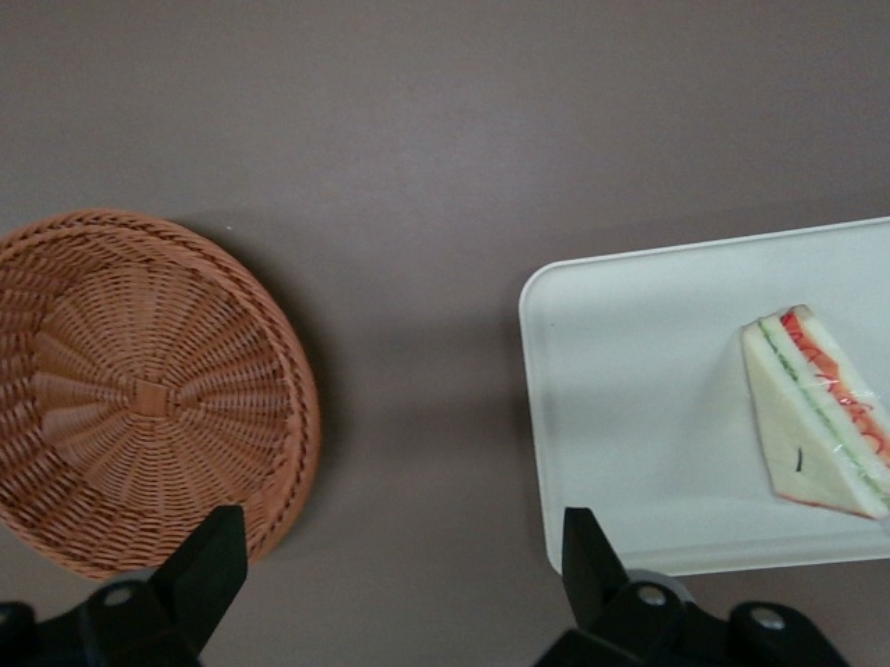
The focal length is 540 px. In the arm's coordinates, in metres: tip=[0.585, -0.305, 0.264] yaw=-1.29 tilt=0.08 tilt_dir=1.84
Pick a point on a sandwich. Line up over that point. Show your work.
Sandwich: pixel (821, 412)
Spot straight below the gripper: (457, 352)
Gap right in the picture ≈ 0.241 m
Gap up in the picture ≈ -0.028 m
Picture right, in the arm's axes = (cos(yaw), sin(yaw)) = (cos(-1.29), sin(-1.29)) = (0.277, -0.961)
Picture up, in the arm's axes = (-sin(yaw), cos(yaw)) = (0.961, 0.277)
Move = gap right * picture right + gap up * picture up = 0.241 * (0.277, -0.961) + (-0.028) * (0.961, 0.277) = (0.040, -0.239) m
New position = tip + move = (0.585, -0.305) + (0.040, -0.239) = (0.625, -0.544) m
Distance to move = sqrt(0.040^2 + (-0.239)^2) = 0.242 m
Lined up before the move (within 0.02 m)? 0.242 >= 0.02, so no
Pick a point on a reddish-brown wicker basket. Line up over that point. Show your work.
Reddish-brown wicker basket: pixel (132, 391)
Spot straight below the gripper: (457, 352)
Gap right in the picture ≈ -0.262 m
Gap up in the picture ≈ -0.029 m
Picture right, in the arm's axes = (cos(yaw), sin(yaw)) = (cos(-1.29), sin(-1.29)) = (0.277, -0.961)
Picture up, in the arm's axes = (-sin(yaw), cos(yaw)) = (0.961, 0.277)
Move = gap right * picture right + gap up * picture up = -0.262 * (0.277, -0.961) + (-0.029) * (0.961, 0.277) = (-0.100, 0.244) m
New position = tip + move = (0.585, -0.305) + (-0.100, 0.244) = (0.485, -0.061) m
Distance to move = sqrt((-0.100)^2 + 0.244^2) = 0.264 m
Lined up before the move (within 0.02 m)? 0.264 >= 0.02, so no
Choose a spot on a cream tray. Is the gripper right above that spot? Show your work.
Cream tray: pixel (626, 403)
Spot straight below the gripper: (457, 352)
Gap right in the picture ≈ 0.132 m
Gap up in the picture ≈ -0.041 m
Picture right, in the arm's axes = (cos(yaw), sin(yaw)) = (cos(-1.29), sin(-1.29)) = (0.277, -0.961)
Picture up, in the arm's axes = (-sin(yaw), cos(yaw)) = (0.961, 0.277)
Move = gap right * picture right + gap up * picture up = 0.132 * (0.277, -0.961) + (-0.041) * (0.961, 0.277) = (-0.003, -0.138) m
New position = tip + move = (0.585, -0.305) + (-0.003, -0.138) = (0.582, -0.443) m
Distance to move = sqrt((-0.003)^2 + (-0.138)^2) = 0.138 m
Lined up (within 0.02 m)? 0.138 >= 0.02, so no
